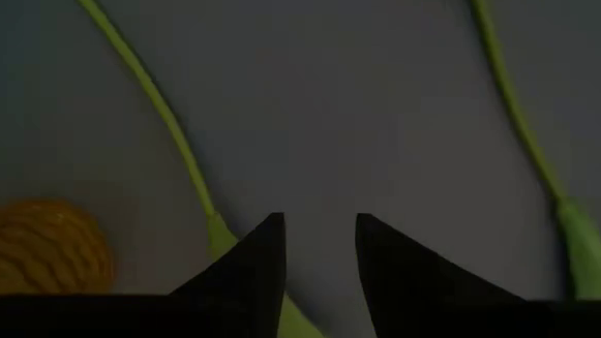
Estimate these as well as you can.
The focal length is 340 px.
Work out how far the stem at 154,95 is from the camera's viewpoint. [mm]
138 mm
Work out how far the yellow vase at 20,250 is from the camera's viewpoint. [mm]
111 mm
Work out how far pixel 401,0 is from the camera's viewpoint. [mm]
143 mm
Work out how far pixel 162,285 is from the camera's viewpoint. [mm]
158 mm
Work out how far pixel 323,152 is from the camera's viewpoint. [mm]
153 mm
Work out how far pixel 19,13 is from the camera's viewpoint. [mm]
130 mm
